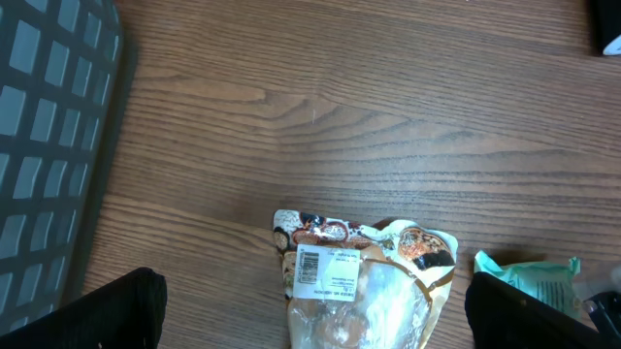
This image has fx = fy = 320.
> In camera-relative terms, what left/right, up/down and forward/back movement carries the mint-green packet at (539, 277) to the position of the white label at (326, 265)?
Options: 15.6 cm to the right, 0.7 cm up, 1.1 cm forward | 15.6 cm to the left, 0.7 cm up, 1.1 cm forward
15.6 cm to the left, 0.7 cm up, 1.1 cm forward
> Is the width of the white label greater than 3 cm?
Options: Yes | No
Yes
